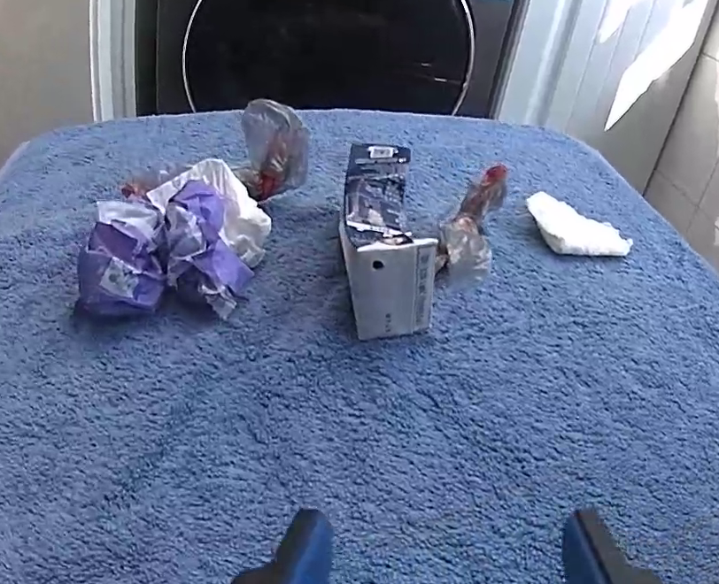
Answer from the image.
Prompt: How far away from the viewer does the surface at (x=637, y=529) sit, in inches?
Response: 7.4 in.

Prompt: What is the direct line distance between the surface at (x=233, y=549) and the surface at (x=649, y=438), in inches?
Response: 7.8 in.

Prompt: Now determine: the surface at (x=168, y=422) or the surface at (x=336, y=95), which is farther from the camera?
Response: The surface at (x=336, y=95).

Prompt: How far away does the surface at (x=233, y=549) sit from the point where this was shot, in inches?
Response: 6.9 in.

Prompt: The surface at (x=627, y=445) — depth, in inches?
Response: 8.9 in.

